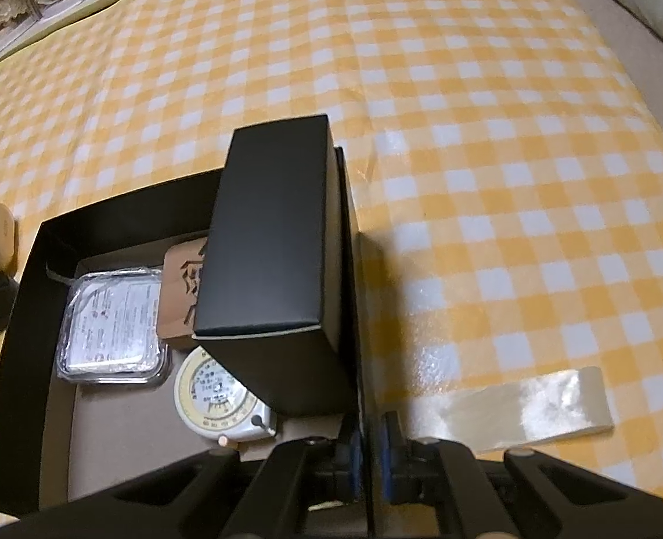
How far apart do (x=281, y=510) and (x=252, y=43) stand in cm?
42.0

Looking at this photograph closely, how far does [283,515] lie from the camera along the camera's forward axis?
2.41 inches

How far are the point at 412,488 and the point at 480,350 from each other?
0.13 metres

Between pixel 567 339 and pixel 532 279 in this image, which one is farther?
pixel 532 279

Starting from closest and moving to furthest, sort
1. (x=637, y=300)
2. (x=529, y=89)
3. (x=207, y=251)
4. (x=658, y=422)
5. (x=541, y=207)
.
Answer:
(x=207, y=251), (x=658, y=422), (x=637, y=300), (x=541, y=207), (x=529, y=89)

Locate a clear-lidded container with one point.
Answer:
[112,323]

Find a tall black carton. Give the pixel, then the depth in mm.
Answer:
(278, 241), 140 mm

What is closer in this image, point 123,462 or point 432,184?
point 123,462

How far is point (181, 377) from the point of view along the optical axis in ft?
0.70

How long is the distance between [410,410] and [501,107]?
23.0 centimetres

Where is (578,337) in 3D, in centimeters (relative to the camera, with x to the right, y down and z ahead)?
(13.1, 3.4, 20.1)

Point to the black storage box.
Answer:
(14,375)

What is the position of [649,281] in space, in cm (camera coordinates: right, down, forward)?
(18.9, 0.3, 20.9)

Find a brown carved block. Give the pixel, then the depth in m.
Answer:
[182,288], 0.238 m

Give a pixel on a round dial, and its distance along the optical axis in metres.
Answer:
(213, 392), 0.204 metres

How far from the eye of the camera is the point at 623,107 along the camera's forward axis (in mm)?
281

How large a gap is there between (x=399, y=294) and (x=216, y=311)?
0.12 metres

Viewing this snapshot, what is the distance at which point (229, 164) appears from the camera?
16.6 cm

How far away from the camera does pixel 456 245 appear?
24.1 cm

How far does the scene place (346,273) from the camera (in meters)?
0.17

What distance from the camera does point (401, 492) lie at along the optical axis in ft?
0.29

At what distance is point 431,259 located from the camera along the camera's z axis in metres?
0.24
